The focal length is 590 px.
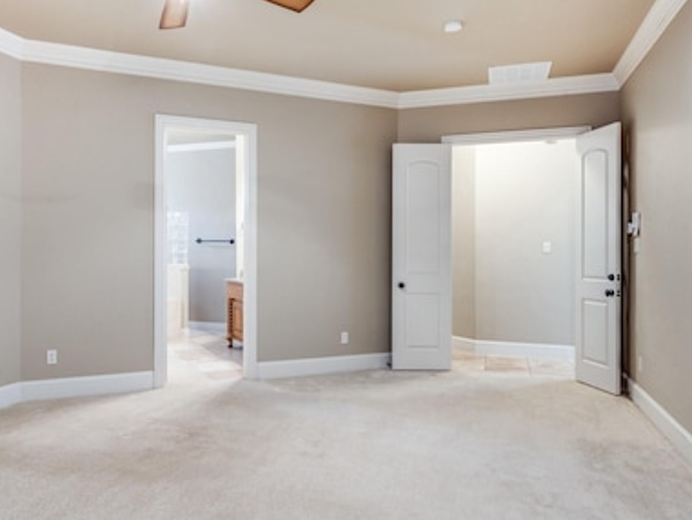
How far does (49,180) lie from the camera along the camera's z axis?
4493 millimetres

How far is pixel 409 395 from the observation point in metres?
4.97

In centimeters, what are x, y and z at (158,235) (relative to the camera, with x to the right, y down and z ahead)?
(-161, -21, 493)

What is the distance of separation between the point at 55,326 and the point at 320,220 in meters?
2.60

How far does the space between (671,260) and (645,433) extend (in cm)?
114

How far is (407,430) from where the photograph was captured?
13.1 feet

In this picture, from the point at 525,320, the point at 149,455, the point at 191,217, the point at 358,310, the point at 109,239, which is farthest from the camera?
the point at 191,217

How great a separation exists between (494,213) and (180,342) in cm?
427

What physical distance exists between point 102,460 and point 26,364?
5.62 ft

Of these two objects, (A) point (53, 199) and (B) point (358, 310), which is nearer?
(A) point (53, 199)

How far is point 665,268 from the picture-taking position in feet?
13.3

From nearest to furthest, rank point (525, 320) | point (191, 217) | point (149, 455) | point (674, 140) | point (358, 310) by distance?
point (149, 455) < point (674, 140) < point (358, 310) < point (525, 320) < point (191, 217)

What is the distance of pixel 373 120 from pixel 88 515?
4.64m

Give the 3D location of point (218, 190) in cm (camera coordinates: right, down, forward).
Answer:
(-200, -108, 909)

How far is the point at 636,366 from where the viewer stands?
4870 mm

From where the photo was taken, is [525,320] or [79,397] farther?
[525,320]

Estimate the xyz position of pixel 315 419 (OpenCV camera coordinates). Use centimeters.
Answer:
(-23, 114, 418)

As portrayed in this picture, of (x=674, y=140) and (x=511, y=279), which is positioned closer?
(x=674, y=140)

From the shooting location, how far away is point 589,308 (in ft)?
18.0

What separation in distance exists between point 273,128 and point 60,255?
2.24m

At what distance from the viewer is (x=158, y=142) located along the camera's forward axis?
4.96m

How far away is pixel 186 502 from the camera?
2.66 metres

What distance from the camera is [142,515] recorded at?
98.8 inches
